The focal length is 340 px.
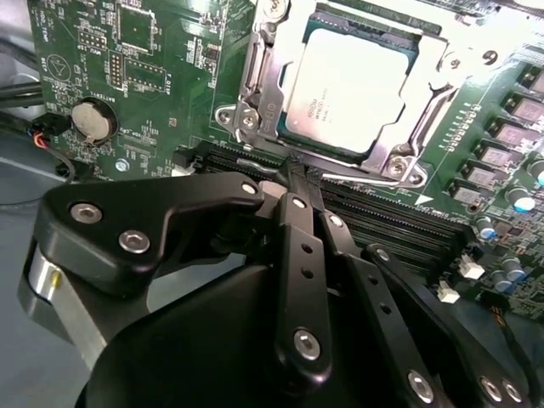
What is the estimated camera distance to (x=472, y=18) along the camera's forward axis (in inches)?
4.61

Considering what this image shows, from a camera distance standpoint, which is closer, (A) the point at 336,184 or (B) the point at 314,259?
(B) the point at 314,259

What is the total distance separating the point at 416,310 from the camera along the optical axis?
0.319 feet

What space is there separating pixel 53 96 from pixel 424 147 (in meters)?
0.182

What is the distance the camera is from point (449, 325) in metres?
0.090

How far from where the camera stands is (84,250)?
0.066 meters

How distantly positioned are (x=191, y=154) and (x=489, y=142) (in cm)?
12.9

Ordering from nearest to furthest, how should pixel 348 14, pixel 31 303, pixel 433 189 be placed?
pixel 31 303 → pixel 348 14 → pixel 433 189

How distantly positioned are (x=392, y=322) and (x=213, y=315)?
42mm

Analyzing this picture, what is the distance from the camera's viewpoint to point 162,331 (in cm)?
6.1

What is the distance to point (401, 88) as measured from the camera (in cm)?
13.0

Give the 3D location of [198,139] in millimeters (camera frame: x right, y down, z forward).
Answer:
(-36, -31, 169)

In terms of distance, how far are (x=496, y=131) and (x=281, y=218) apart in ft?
0.320

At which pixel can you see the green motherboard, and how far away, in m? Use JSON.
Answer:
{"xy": [103, 51], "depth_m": 0.153}

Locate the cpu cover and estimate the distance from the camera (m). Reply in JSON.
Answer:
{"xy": [442, 64], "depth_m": 0.124}

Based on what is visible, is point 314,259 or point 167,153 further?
point 167,153

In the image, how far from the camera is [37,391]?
4.47 inches

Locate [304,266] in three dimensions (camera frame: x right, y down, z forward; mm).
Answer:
(9, 16, 85)

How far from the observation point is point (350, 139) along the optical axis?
14.5cm
